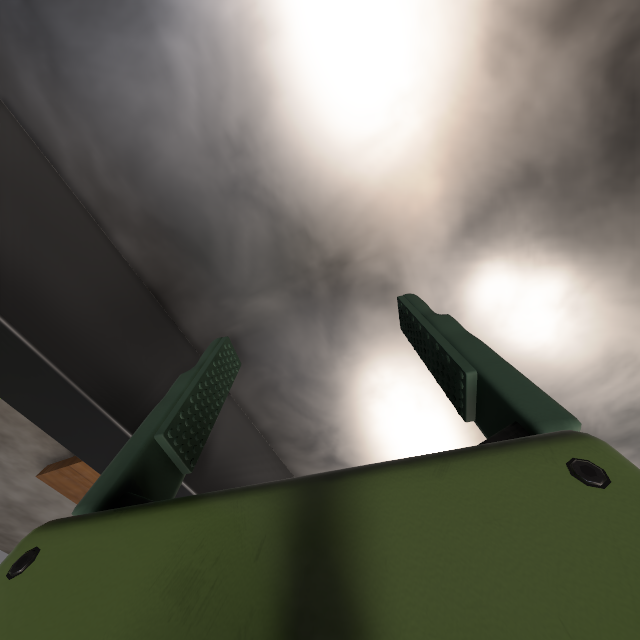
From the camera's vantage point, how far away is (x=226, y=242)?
0.469 feet

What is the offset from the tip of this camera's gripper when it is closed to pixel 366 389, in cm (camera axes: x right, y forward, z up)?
(3.9, 4.2, -4.7)

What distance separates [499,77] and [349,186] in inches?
3.01

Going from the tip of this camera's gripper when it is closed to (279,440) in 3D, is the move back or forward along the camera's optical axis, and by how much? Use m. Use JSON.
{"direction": "forward", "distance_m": 0.071}

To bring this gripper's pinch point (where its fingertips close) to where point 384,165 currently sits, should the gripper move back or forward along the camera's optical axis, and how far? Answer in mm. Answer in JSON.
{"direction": "back", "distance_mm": 23}

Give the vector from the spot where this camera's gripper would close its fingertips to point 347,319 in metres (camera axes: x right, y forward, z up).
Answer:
(0.022, 0.016, 0.008)

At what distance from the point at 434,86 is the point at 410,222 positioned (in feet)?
0.187

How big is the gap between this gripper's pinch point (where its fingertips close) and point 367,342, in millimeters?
44

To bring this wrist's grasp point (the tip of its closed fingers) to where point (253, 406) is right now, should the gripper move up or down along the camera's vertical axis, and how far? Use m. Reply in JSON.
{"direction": "down", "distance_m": 0.064}

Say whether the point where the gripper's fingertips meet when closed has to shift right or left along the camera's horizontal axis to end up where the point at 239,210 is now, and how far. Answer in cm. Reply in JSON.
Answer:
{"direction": "left", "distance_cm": 4.2}

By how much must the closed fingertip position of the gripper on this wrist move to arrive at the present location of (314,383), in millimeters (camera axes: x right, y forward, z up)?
(-1, 41, -42)

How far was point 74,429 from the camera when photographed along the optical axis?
11.6cm

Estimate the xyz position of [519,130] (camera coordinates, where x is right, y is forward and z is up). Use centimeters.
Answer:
(9.5, 11.5, 9.0)

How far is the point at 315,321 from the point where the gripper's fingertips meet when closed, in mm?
18

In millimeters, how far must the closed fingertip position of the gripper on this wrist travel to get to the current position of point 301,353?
35

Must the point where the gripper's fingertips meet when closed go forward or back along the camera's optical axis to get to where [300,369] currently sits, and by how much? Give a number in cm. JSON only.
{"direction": "forward", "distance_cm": 3.6}

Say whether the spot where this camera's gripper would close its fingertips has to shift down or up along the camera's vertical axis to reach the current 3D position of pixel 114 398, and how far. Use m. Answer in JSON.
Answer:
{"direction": "down", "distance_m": 0.030}

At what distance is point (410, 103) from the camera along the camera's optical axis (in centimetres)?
11.2

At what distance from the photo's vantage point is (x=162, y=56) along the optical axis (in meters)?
0.108

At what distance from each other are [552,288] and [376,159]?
13.1 centimetres
